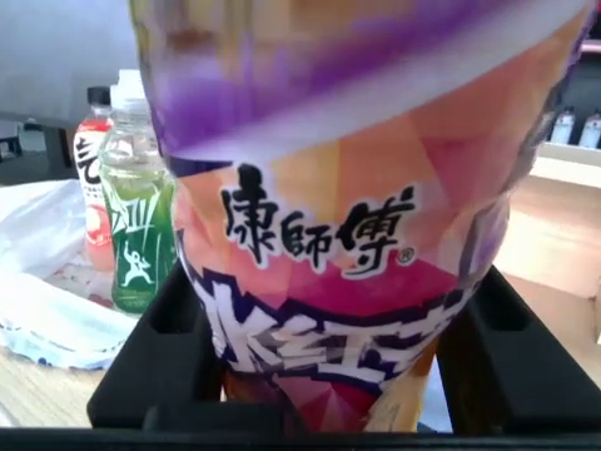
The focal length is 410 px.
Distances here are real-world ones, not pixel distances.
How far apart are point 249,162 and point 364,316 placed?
0.103ft

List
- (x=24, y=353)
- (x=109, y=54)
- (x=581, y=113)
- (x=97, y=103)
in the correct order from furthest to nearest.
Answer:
1. (x=581, y=113)
2. (x=109, y=54)
3. (x=97, y=103)
4. (x=24, y=353)

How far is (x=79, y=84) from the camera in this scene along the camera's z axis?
0.725 m

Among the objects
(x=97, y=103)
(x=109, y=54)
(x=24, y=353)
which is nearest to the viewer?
(x=24, y=353)

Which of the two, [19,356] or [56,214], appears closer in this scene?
[19,356]

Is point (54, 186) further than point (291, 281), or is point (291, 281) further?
point (54, 186)

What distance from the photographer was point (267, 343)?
2.92 inches

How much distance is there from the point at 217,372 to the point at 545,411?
2.34 inches

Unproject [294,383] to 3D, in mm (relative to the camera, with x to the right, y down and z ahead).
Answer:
(-1, 30, 79)

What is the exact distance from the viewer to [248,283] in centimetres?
6.8

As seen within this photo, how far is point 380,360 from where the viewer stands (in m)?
0.076

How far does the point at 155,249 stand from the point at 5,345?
15.4 centimetres

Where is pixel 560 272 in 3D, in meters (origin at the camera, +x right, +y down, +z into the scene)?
(0.310, 0.056, 0.498)

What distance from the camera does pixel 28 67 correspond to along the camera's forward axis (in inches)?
28.89

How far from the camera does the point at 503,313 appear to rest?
88 millimetres

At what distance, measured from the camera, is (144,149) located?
1.079ft

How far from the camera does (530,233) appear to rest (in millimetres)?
506

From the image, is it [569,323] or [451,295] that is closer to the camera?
[451,295]

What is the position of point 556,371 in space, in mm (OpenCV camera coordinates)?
(45, 26, 73)

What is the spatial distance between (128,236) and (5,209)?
212 mm

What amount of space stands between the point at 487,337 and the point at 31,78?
0.885 m

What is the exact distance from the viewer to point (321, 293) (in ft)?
0.214

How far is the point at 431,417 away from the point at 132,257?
0.879 ft
